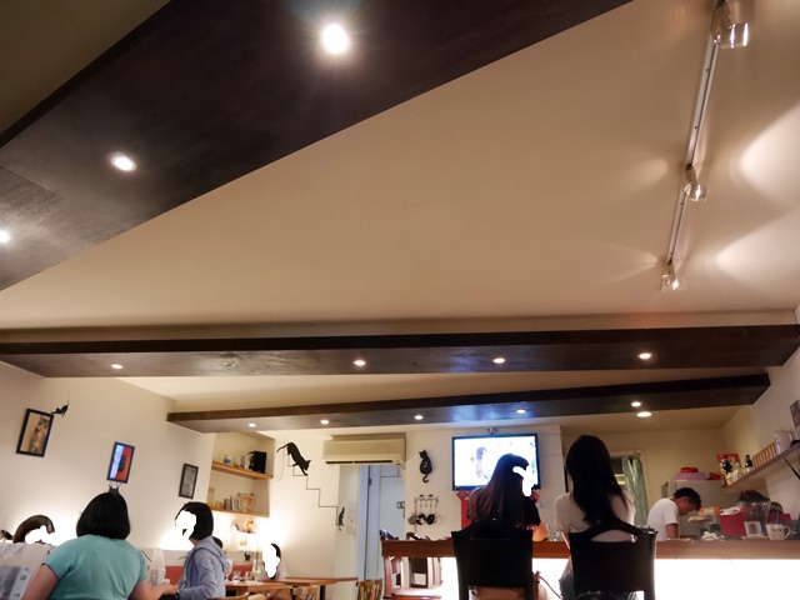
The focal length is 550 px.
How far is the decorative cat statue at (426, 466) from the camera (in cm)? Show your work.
Endpoints: (425, 449), (426, 483)
Real span ≈ 39.4 cm
Apparent span = √((426 - 425)² + (483 - 449)²) = 34 px
Distance = focal length · real span / apparent span = 550 · 39.4 / 34 = 637.4 cm
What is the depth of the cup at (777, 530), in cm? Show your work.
Endpoints: (765, 528), (789, 528)
Real span ≈ 12.9 cm
Apparent span = 789 - 765 = 24 px
Distance = focal length · real span / apparent span = 550 · 12.9 / 24 = 295.6 cm
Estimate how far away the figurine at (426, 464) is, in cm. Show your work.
Endpoints: (425, 449), (426, 483)
Real span ≈ 39.4 cm
Apparent span = √((426 - 425)² + (483 - 449)²) = 34 px
Distance = focal length · real span / apparent span = 550 · 39.4 / 34 = 637.4 cm
